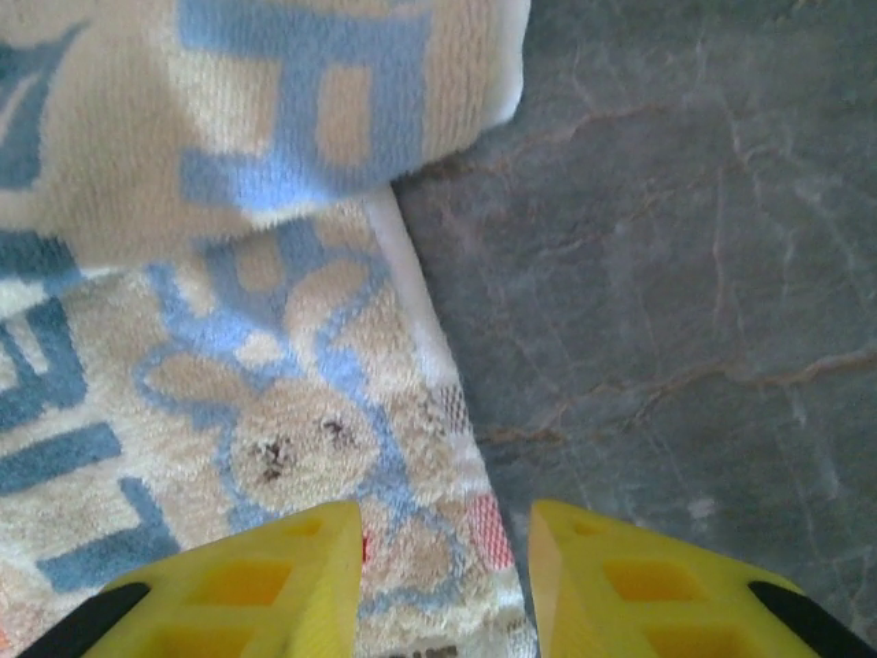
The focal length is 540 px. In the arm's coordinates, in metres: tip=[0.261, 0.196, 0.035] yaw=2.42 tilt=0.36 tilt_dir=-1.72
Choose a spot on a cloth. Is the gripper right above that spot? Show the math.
Cloth: pixel (226, 362)
Spot straight below the gripper: (464, 479)
Gap right in the picture ≈ -0.053 m
Gap up in the picture ≈ 0.023 m
Picture right, in the arm's axes = (cos(yaw), sin(yaw)) = (cos(2.42), sin(2.42)) = (-0.751, 0.661)
Picture up, in the arm's axes = (-sin(yaw), cos(yaw)) = (-0.661, -0.751)
Move = gap right × picture right + gap up × picture up = -0.053 × (-0.751, 0.661) + 0.023 × (-0.661, -0.751) = (0.025, -0.052) m
New position = tip + move = (0.261, 0.196) + (0.025, -0.052) = (0.286, 0.144) m
Distance to move = √(0.025² + (-0.052)²) = 0.058 m
Lined up (within 0.02 m)? 0.058 ≥ 0.02, so no
